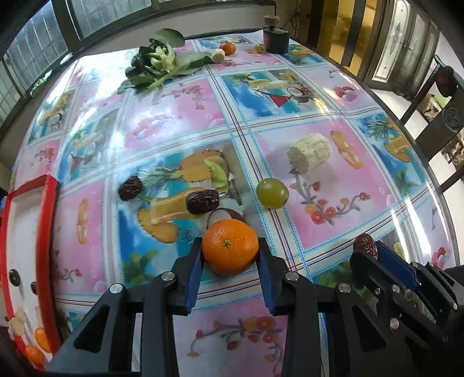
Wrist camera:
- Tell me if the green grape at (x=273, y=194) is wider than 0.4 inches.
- yes
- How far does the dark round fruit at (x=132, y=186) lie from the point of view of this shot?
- 14.5 centimetres
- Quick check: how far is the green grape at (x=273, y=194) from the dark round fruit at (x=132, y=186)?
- 12.1 centimetres
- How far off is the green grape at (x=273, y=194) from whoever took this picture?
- 13.0 centimetres
